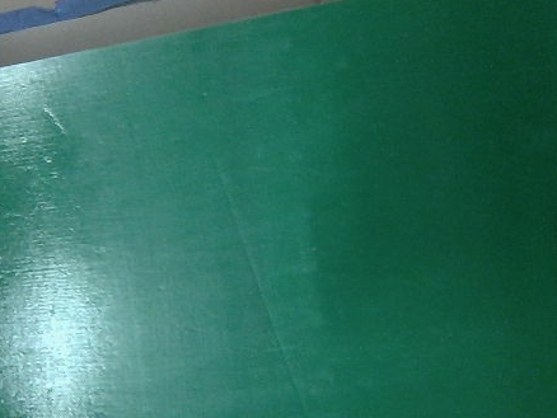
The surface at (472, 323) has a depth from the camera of 20 cm.
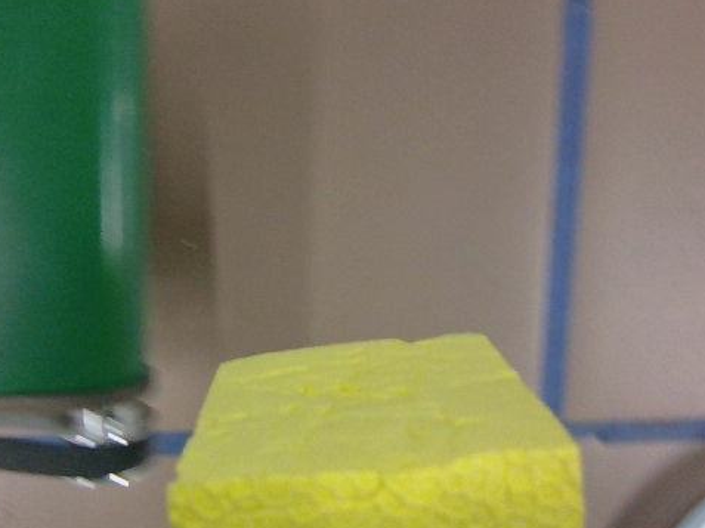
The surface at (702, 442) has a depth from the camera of 28 cm.
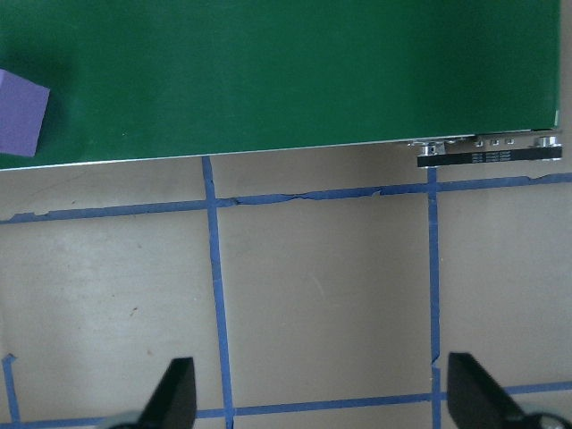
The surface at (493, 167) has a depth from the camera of 44 cm.
